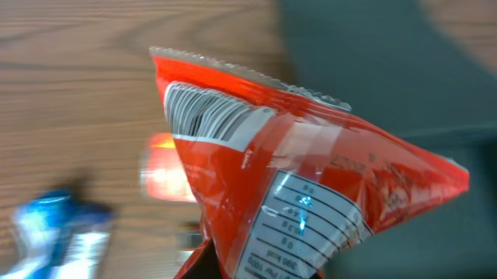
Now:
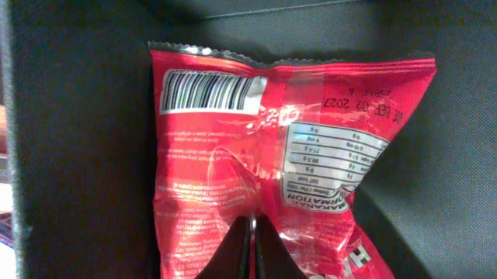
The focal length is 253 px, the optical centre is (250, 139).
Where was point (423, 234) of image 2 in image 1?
[429, 253]
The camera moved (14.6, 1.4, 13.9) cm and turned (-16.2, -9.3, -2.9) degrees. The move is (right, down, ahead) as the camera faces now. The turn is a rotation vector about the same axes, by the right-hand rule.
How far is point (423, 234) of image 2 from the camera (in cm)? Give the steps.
Match in image 1: (429, 253)
Lens distortion: small
Corrected for the turn = (429, 253) rotated by (16.2, 9.3, 2.9) degrees = (473, 194)
Parallax in x = 473 − 423 = 50 px
Pixels from centre = 473 − 250 = 223 px
Depth = (focal length × move right − pixels from centre × move ahead) ÷ parallax = (253 × 14.6 − 223 × 13.9) ÷ 50 = (3693.8 − 3099.7) ÷ 50 = 594.1 ÷ 50 = 11.9 cm
